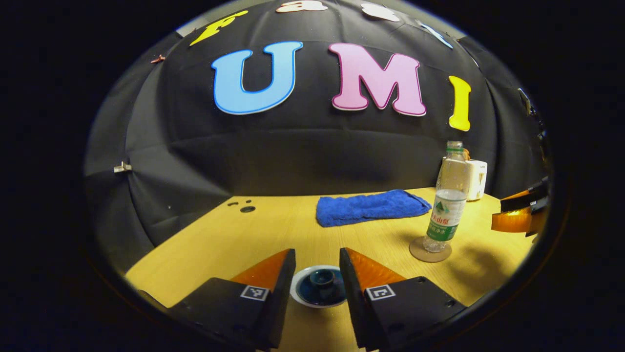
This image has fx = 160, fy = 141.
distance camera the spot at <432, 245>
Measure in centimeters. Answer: Roughly 18.9 cm.
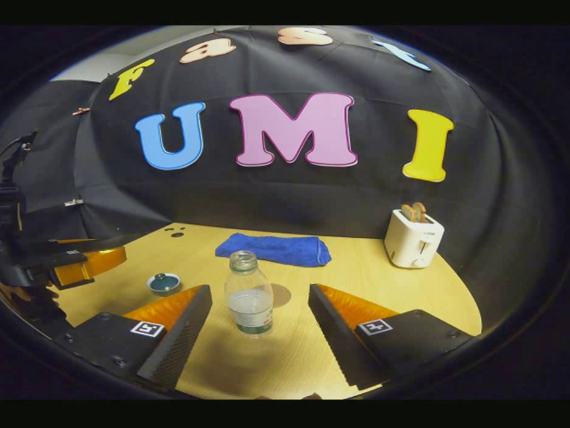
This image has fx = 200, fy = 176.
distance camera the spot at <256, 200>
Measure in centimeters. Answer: Roughly 65.7 cm.
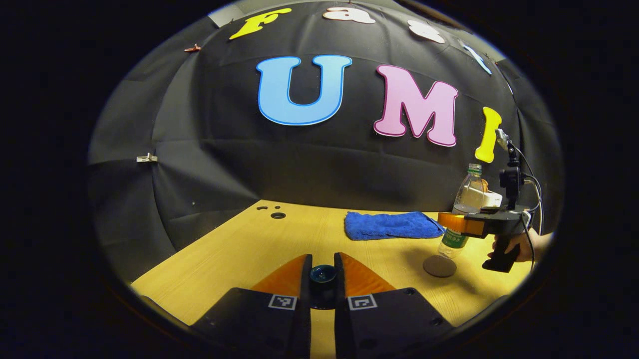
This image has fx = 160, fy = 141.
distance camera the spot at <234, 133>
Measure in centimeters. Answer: Roughly 51.9 cm.
